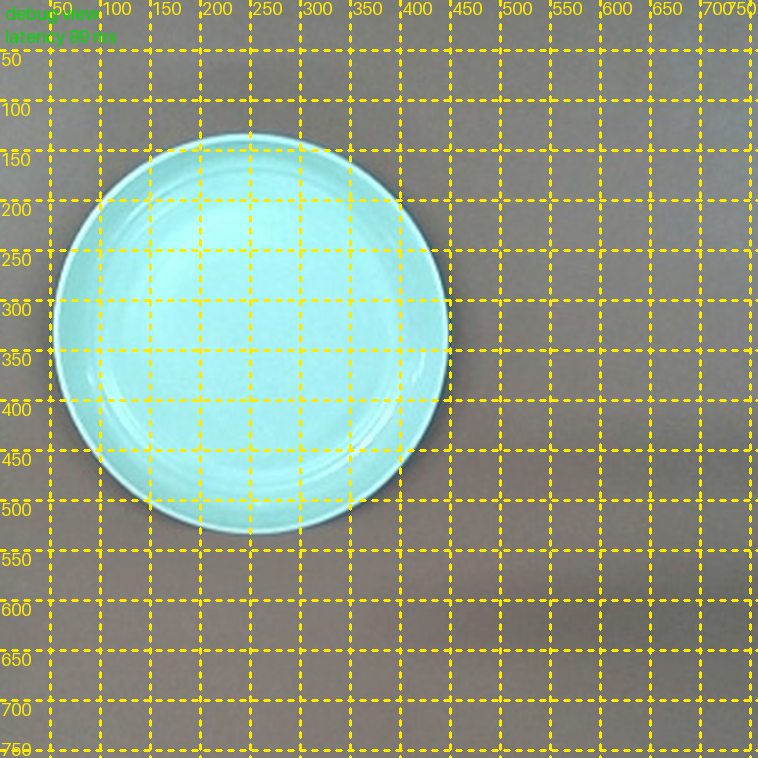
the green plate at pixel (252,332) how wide approximately 19.9 cm
